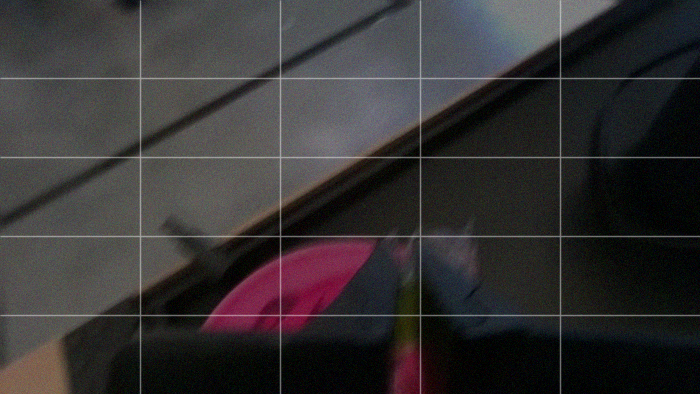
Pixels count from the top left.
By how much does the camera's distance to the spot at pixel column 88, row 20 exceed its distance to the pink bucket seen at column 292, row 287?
1919 millimeters
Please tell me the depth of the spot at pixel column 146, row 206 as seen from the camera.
1390 millimeters
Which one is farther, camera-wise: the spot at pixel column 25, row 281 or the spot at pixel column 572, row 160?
The spot at pixel column 25, row 281
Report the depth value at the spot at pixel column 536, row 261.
279 millimeters
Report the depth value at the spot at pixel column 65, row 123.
1695 millimeters
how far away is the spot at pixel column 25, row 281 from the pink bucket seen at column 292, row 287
1633 millimeters
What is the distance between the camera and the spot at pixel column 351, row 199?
325 millimeters
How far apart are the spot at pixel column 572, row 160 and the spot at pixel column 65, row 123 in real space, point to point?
2134 millimeters
